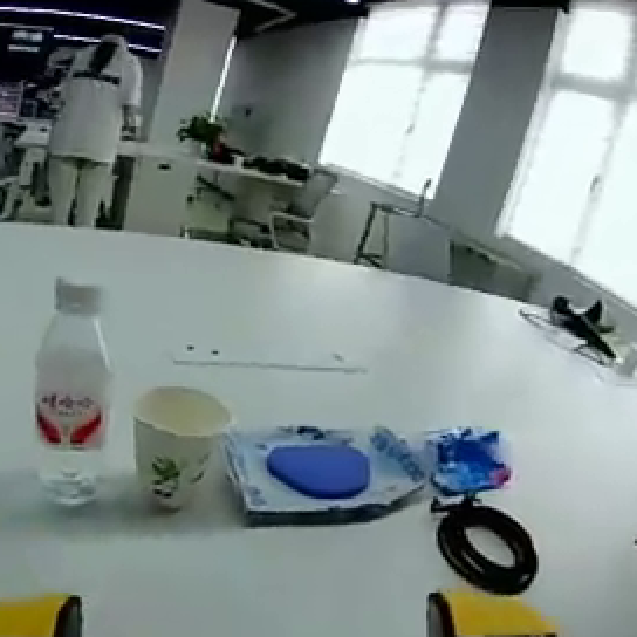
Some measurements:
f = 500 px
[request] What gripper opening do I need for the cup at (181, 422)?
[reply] 0.063m
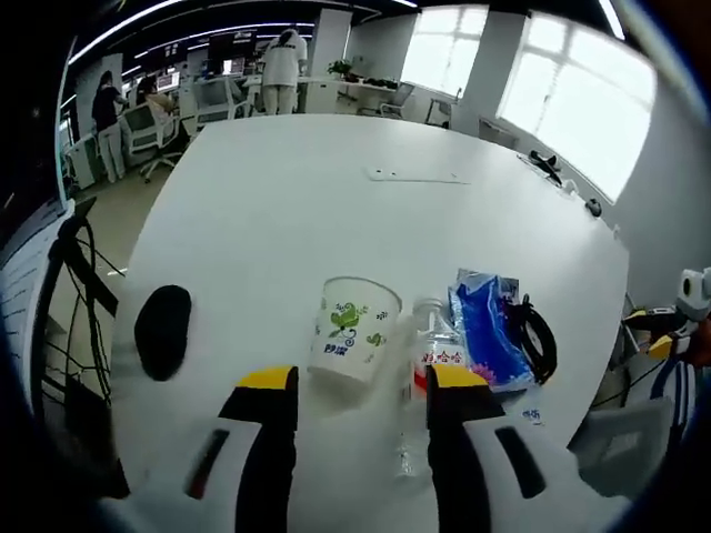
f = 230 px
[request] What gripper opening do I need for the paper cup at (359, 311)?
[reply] 0.058m
